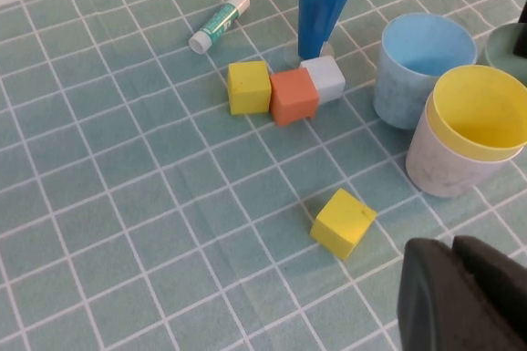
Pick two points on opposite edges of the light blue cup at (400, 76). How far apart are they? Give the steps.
True size ≈ 9.9 cm
Opposite edges: (373, 106), (452, 21)
Apparent size = sqrt((452 - 373)^2 + (106 - 21)^2) = 116 px
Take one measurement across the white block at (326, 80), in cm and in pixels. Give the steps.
True size ≈ 4.4 cm
Opposite edges: (315, 58), (336, 99)
Apparent size = sqrt((336 - 315)^2 + (99 - 58)^2) = 46 px
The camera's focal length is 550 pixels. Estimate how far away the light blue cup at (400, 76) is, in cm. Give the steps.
Distance = focal length * true size / apparent size = 550 * 9.9 / 116 = 46.9 cm
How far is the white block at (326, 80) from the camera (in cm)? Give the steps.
Distance = focal length * true size / apparent size = 550 * 4.4 / 46 = 52.6 cm
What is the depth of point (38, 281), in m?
0.432
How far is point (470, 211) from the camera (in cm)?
48.0
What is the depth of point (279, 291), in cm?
43.5
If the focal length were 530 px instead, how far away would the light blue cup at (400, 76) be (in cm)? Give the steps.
Distance = focal length * true size / apparent size = 530 * 9.9 / 116 = 45.2 cm
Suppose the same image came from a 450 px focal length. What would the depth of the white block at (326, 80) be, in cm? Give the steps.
Distance = focal length * true size / apparent size = 450 * 4.4 / 46 = 43.0 cm
